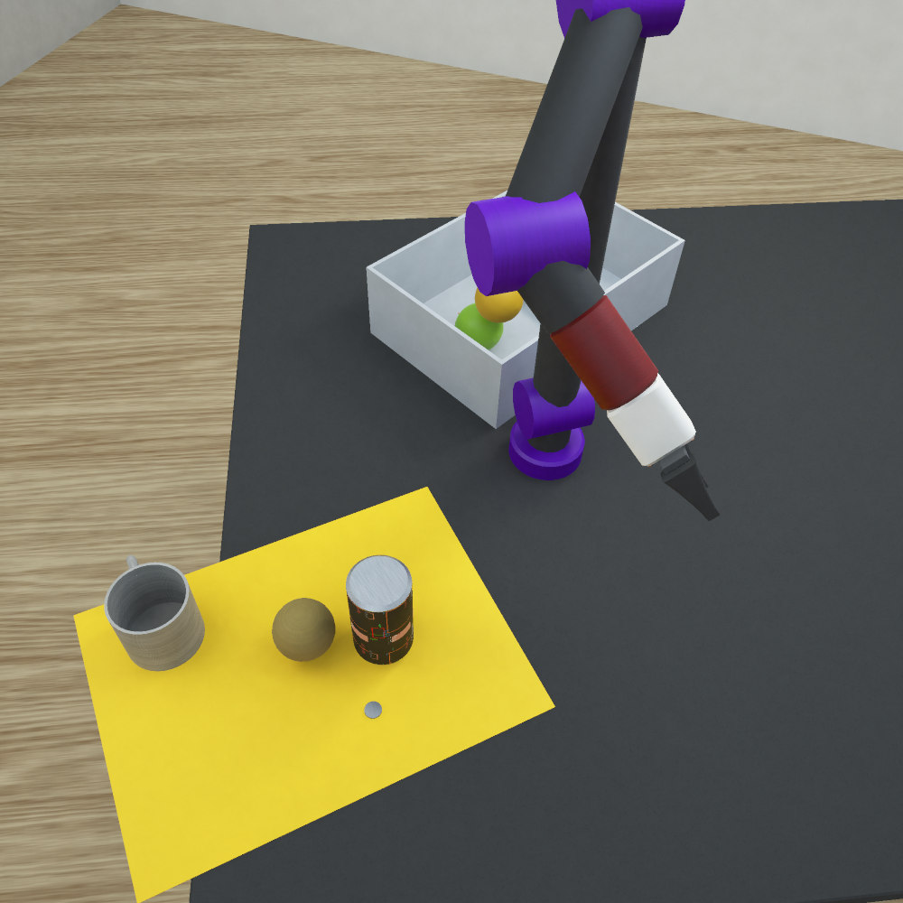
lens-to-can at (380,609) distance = 32.5 inches
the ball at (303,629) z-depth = 34.4 inches
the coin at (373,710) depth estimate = 34.7 inches
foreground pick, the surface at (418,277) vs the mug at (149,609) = the mug at (149,609)
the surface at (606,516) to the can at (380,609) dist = 13.9 inches
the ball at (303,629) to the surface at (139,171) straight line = 108.4 inches
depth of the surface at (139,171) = 123.3 inches
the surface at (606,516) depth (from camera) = 41.4 inches
